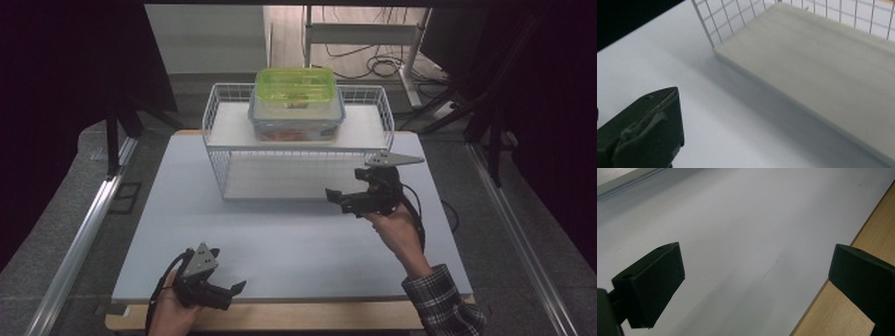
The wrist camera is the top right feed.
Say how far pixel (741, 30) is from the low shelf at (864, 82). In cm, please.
21.2 centimetres
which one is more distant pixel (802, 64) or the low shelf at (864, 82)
pixel (802, 64)
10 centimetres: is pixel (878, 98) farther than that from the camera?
yep
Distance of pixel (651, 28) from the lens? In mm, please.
526 millimetres
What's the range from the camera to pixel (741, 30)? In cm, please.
42.7 centimetres
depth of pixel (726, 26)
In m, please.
0.468 metres
